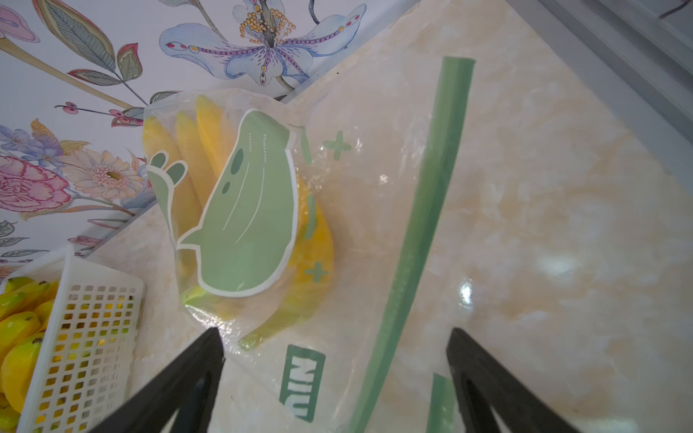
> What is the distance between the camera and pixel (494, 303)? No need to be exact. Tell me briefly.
Looks like 163 millimetres.
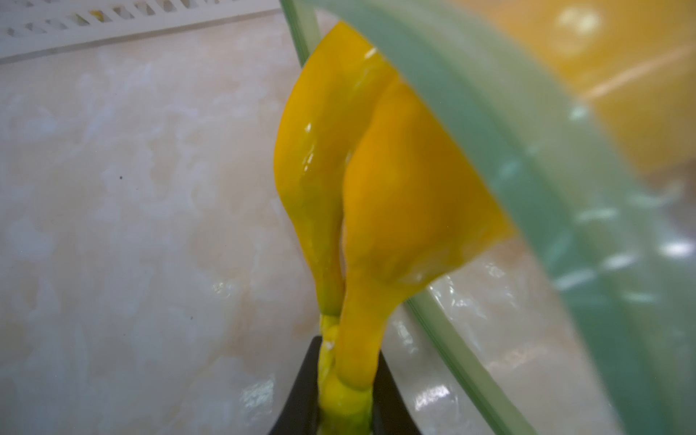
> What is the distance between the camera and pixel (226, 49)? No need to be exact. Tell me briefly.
Looks like 137 millimetres.
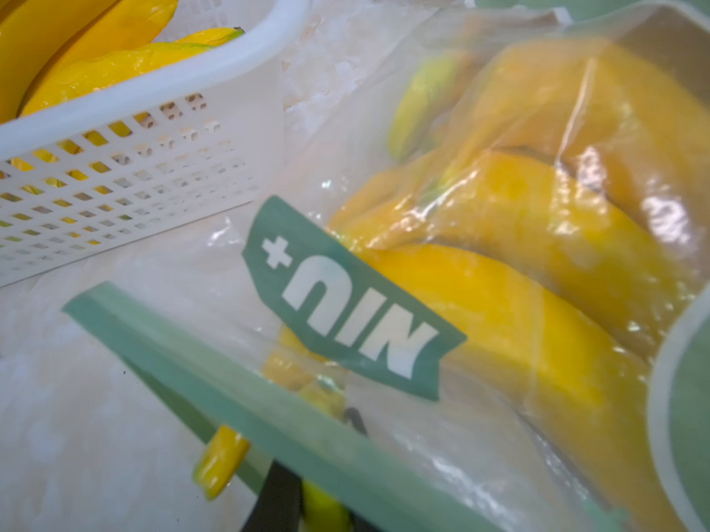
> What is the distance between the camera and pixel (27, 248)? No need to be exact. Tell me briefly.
Looks like 153 millimetres.
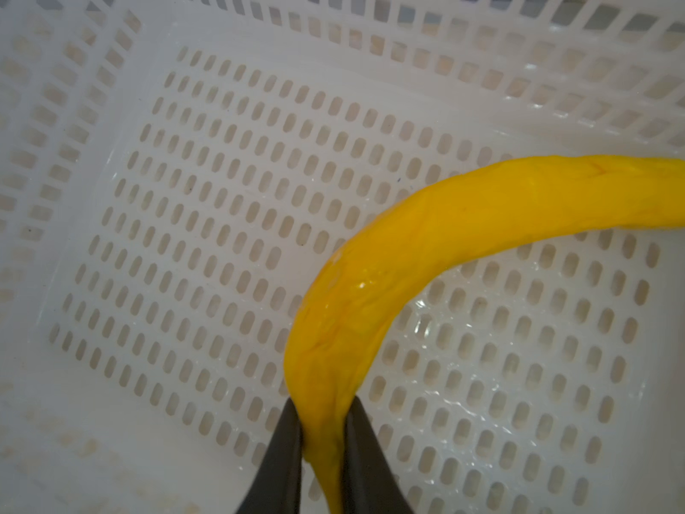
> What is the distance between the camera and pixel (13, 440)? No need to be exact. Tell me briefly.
Looks like 133 millimetres.
